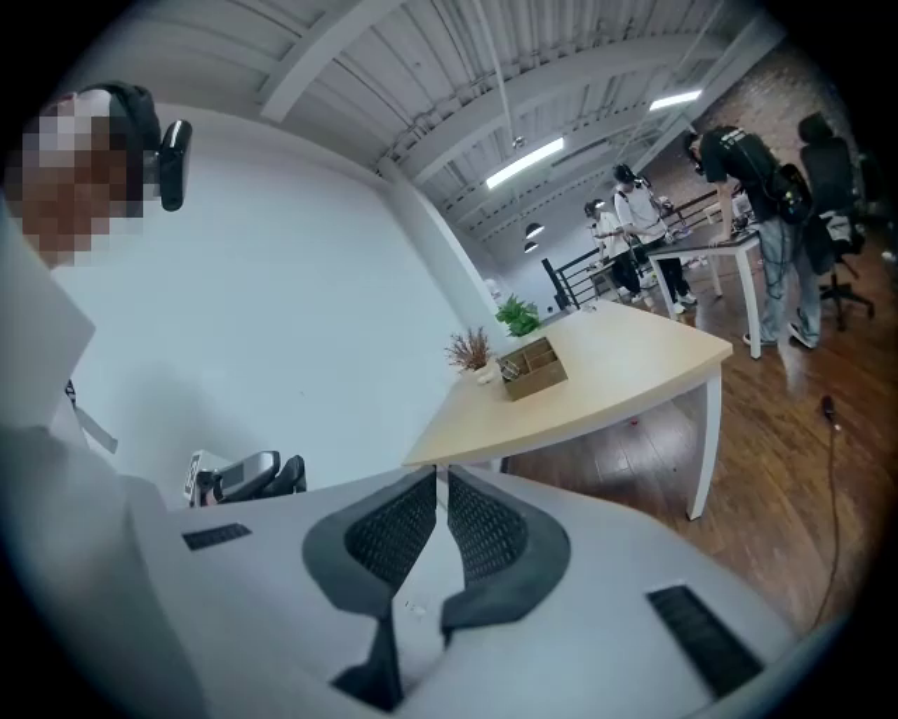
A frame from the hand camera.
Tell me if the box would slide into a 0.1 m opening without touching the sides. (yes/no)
No.
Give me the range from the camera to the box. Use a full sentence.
The distance from the camera to the box is 0.708 m.
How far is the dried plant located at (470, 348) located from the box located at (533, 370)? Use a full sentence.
The segment joining the dried plant and the box has a length of 0.352 m.
